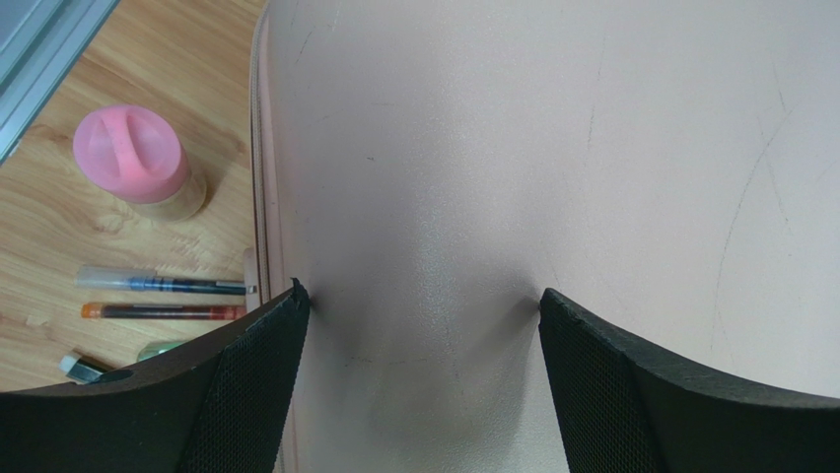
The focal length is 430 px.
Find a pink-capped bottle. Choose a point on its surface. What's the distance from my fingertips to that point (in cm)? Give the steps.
Where the fingertips would meet: at (423, 293), depth ≈ 14.9 cm
Pink-capped bottle: at (133, 163), depth ≈ 18.1 cm
Ahead = object depth - fingertip depth = 18.1 - 14.9 = 3.2 cm
Right of the fingertips ≈ -12.5 cm
Down from the fingertips ≈ -5.2 cm
Straight-line distance = sqrt(ahead^2 + right^2 + down^2) = sqrt(3.2^2 + (-12.5)^2 + (-5.2)^2) = 13.9 cm
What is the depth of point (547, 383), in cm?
14.9
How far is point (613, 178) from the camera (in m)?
0.157
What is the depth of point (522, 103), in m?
0.148
